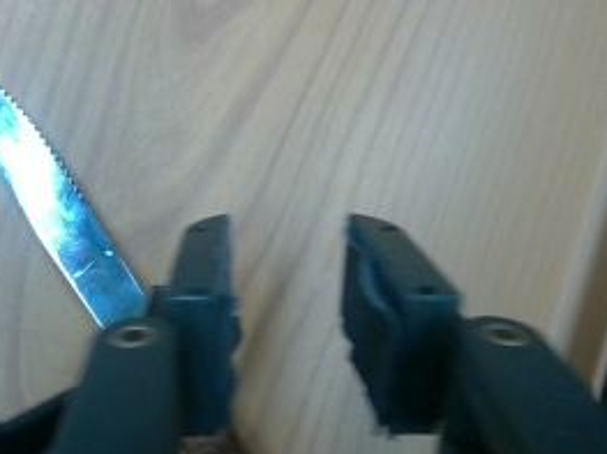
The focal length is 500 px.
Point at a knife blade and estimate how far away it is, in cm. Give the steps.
Location: (65, 224)
Edge pixels: (17, 195), (62, 167)
Span in pixels = √((62 - 17)² + (195 - 167)²) = 53 px
Real span ≈ 1.4 cm
Depth = focal length × real span / span in pixels = 500 × 1.4 / 53 = 13.2 cm
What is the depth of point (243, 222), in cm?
14.4
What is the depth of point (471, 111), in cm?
15.4
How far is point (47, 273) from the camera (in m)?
0.137
